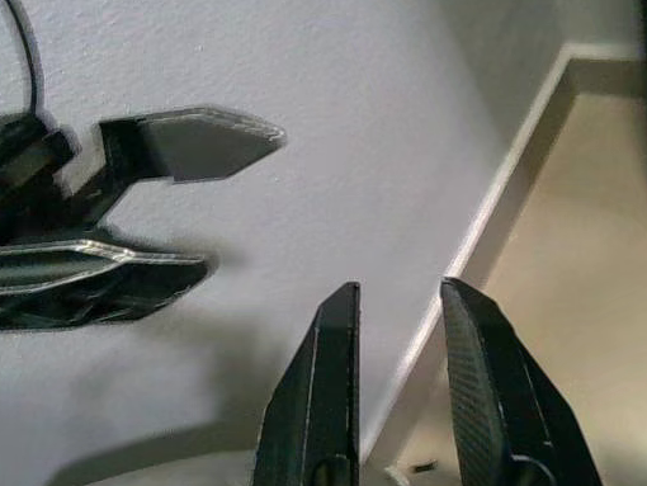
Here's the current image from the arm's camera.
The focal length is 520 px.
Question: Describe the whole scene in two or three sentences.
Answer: Two dark, pointed gripper fingers reach up from the bottom of the view, and another dark gripper-like device with two jaws comes in from the left. Behind them is a plain pale grey surface with soft shadows. On the right, a light-edged strip separates it from a beige surface.

Question: Using depth, how far is the point seen at (x=320, y=122) from the spot at pixel (x=530, y=119)?
Answer: 45.4 centimeters.

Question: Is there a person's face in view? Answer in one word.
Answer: No

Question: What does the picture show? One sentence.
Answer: It shows two dark gripper fingers at the bottom and another dark gripper-like device at the left, in front of plain pale grey and beige surfaces.

Question: Distance from camera to the point seen at (x=320, y=122): does it exceed 84 centimeters?
Answer: No.

